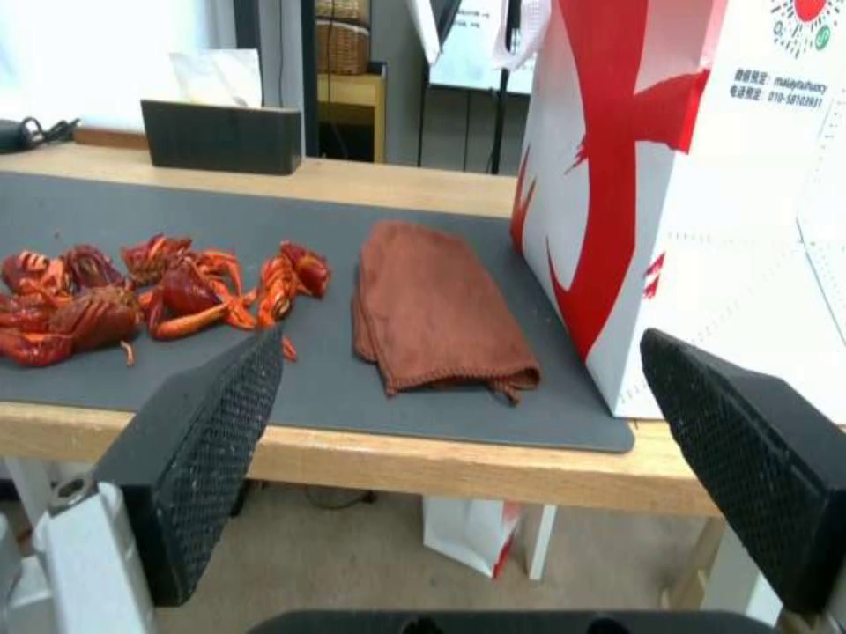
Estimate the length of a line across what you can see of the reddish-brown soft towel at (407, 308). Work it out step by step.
Physical size: about 13.2 cm
Edges: (352, 305), (510, 314)
Size in the image = sqrt((510 - 352)^2 + (314 - 305)^2) = 158 px
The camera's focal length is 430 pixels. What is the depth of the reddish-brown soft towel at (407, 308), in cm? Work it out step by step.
Depth = focal length * physical size / size in the image = 430 * 13.2 / 158 = 35.9 cm
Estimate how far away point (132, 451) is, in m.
0.07
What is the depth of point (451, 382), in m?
0.30
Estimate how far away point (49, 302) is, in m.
0.30
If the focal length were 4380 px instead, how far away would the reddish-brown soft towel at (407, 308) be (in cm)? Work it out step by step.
Depth = focal length * physical size / size in the image = 4380 * 13.2 / 158 = 365.9 cm
